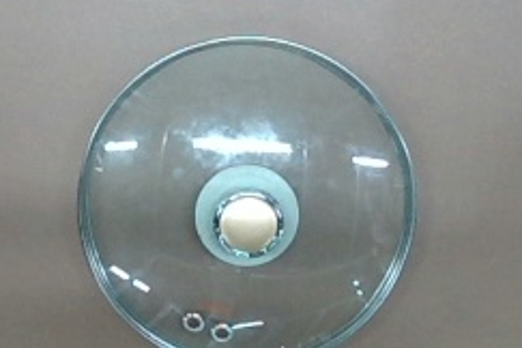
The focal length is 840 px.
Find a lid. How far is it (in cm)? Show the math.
Location: (250, 183)
Edges: (80, 204), (413, 204)
Size in the image = 413 - 80 = 333 px
Real size: about 23.6 cm
Distance from the camera = focal length * real size / size in the image = 840 * 23.6 / 333 = 59.5 cm
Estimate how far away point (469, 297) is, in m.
0.593
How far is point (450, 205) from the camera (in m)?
0.588
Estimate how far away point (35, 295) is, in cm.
60.5
